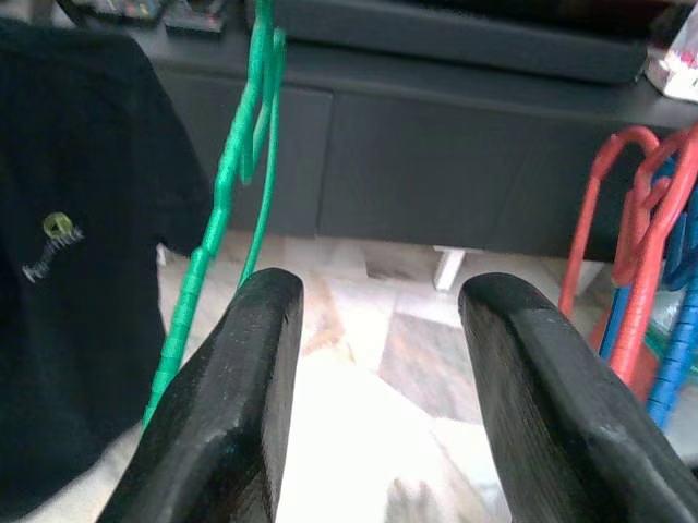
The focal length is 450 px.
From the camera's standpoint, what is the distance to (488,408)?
0.279 ft

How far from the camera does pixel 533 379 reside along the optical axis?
2.51 inches

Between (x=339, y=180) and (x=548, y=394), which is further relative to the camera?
(x=339, y=180)

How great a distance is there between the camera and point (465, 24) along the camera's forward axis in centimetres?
82.6

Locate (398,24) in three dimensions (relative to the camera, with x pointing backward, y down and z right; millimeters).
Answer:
(-828, -446, 82)

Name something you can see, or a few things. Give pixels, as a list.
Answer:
- green hanger (224, 173)

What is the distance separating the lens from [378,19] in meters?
0.821

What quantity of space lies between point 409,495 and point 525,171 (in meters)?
0.647

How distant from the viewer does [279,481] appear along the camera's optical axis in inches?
2.89

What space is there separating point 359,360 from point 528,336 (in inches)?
37.58

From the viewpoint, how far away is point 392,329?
1071mm

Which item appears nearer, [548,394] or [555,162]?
[548,394]

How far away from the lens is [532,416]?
0.064 meters

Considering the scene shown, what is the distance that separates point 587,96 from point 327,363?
0.750m

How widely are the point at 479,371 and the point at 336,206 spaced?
32.23 inches

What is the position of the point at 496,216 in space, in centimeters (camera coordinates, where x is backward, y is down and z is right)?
(-91.3, -9.1, 29.4)

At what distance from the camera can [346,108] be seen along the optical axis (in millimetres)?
769
